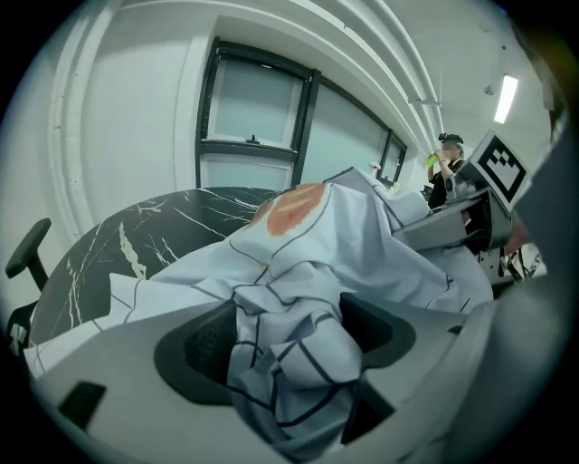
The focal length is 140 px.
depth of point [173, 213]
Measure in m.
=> I'd say 0.273 metres.
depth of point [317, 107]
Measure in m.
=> I'd say 1.058 metres.
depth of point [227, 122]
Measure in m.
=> I'd say 0.857 metres.
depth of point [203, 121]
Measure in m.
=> I'd say 0.720 metres.
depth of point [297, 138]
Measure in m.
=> I'd say 1.135 metres.
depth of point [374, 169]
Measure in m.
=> I'd say 1.204 metres.
